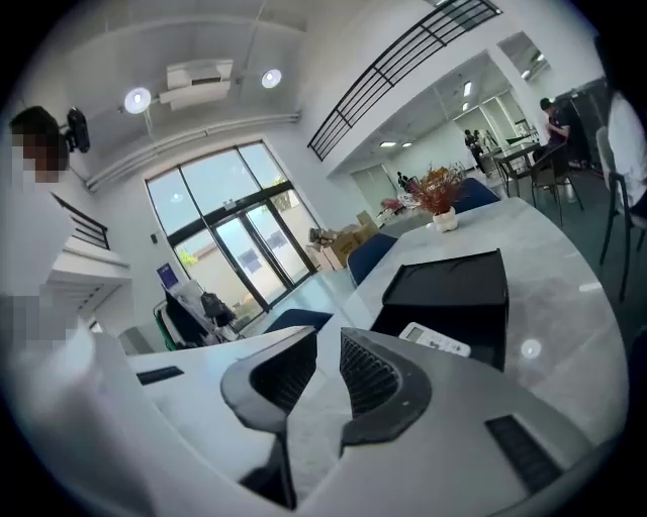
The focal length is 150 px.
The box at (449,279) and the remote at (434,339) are 0.120m apart.
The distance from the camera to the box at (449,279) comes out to 0.251m.
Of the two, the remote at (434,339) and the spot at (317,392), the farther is the spot at (317,392).
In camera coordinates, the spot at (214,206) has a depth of 2.973m.
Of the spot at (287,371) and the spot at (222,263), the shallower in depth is the spot at (287,371).
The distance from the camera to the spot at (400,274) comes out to 0.367m.
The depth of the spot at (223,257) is 3.015m.
